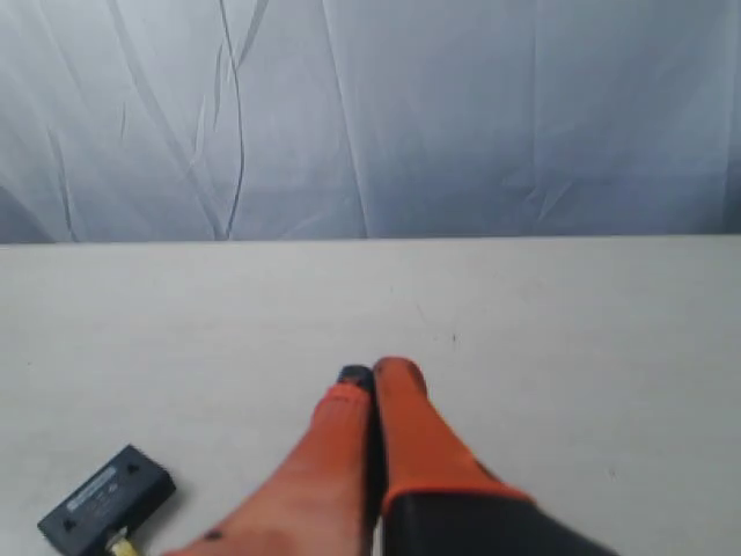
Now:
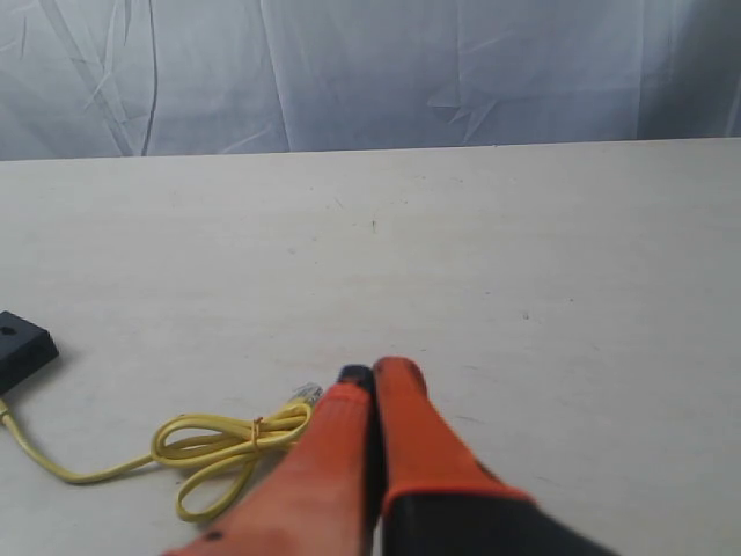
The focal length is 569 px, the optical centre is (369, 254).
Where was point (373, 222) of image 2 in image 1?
[453, 337]
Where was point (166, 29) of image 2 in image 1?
[251, 117]
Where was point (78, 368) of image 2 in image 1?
[194, 505]
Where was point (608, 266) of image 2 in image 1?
[695, 411]
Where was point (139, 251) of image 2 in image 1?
[237, 362]
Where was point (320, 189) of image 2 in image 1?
[400, 289]
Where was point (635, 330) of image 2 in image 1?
[722, 497]
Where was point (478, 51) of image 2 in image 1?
[556, 137]
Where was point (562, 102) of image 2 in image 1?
[643, 184]
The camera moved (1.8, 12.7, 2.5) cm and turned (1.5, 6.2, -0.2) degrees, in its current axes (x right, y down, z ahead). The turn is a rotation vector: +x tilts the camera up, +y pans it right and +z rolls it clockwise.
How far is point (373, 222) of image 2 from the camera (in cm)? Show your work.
In image 1: (453, 337)
Lens distortion: small
Without the rotation = (453, 337) rotated by (-1.5, -6.2, 0.2) degrees = (391, 352)
Shift in y = 352 - 222 = 130 px
Pixels from centre = 352 - 254 = 98 px
Depth = (focal length * move down - pixels from centre * move ahead) / shift = (569 * 12.7 - 98 * 2.5) / 130 = (7226.3 - 245) / 130 = 6981.3 / 130 = 53.7 cm
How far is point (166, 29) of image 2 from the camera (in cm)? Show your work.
In image 1: (251, 117)
Lens distortion: small
Without the rotation = (251, 117) rotated by (-1.5, -6.2, 0.2) degrees = (186, 128)
Shift in y = 128 - 29 = 99 px
Pixels from centre = 128 - 254 = -126 px
Depth = (focal length * move down - pixels from centre * move ahead) / shift = (569 * 12.7 - (-126) * 2.5) / 99 = (7226.3 - (-315)) / 99 = 7541.3 / 99 = 76.2 cm
